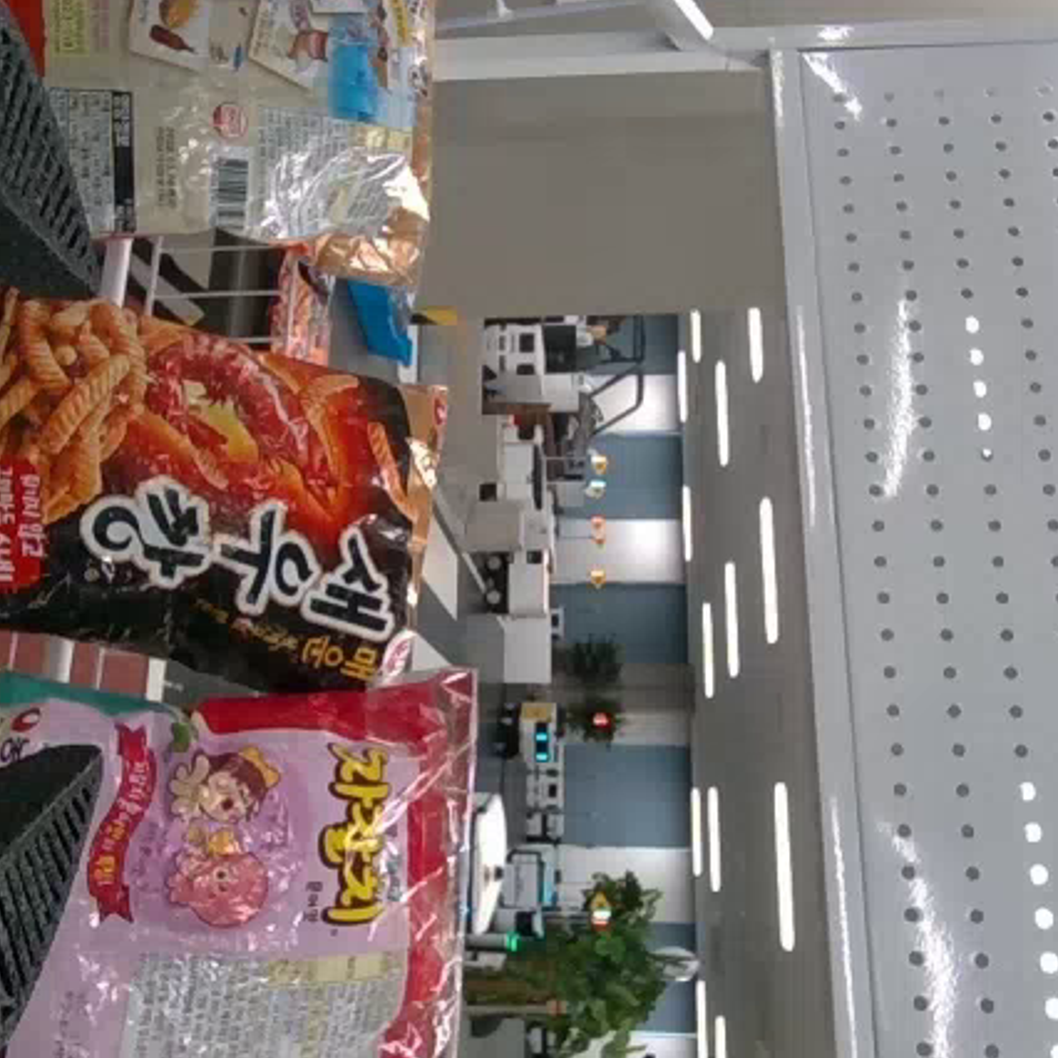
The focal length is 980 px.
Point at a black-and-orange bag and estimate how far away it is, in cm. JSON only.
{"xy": [207, 460], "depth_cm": 37.0}
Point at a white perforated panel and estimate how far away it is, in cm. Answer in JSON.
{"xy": [1029, 577], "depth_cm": 41.1}
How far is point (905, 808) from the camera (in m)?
0.393
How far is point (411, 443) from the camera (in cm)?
40.3
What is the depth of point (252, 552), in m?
0.370
